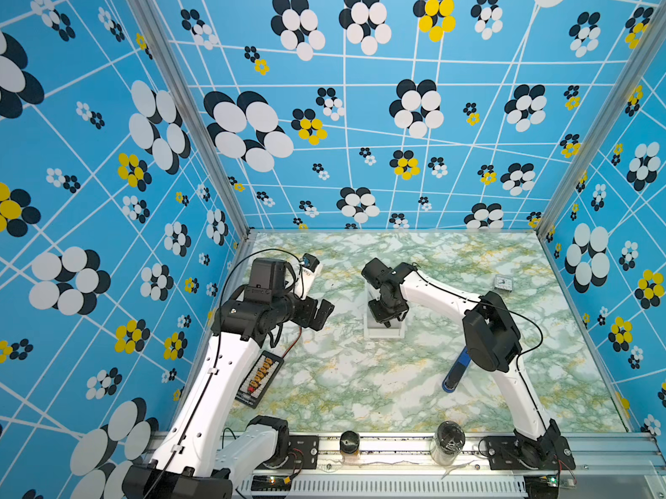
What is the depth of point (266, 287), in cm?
54.4
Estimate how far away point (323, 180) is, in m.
1.097
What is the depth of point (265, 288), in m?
0.544
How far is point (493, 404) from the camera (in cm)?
82.3
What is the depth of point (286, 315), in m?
0.608
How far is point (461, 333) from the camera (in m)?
0.953
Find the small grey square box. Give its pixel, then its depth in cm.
(504, 282), 104.1 cm
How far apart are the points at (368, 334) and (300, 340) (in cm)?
21.0
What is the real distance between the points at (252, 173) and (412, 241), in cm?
62.3
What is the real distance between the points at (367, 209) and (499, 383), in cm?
77.3
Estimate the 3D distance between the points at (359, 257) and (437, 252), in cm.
29.2
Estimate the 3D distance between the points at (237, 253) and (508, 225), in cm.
108.4
